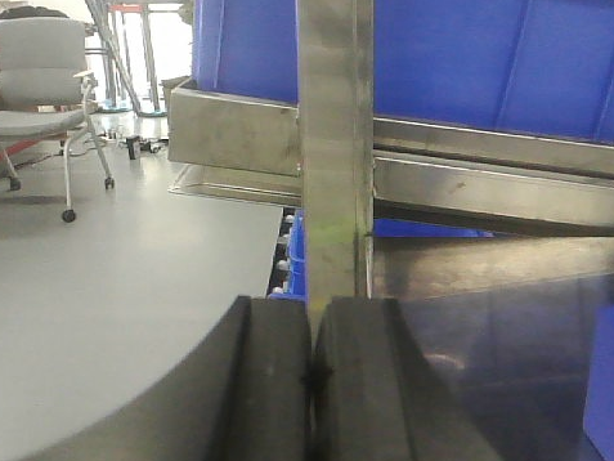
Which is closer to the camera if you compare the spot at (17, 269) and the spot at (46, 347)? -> The spot at (46, 347).
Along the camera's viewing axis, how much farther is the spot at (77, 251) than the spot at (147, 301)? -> 0.34 metres.
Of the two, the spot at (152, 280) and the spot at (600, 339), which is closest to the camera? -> The spot at (600, 339).
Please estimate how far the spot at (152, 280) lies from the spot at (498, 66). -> 1.63 metres.
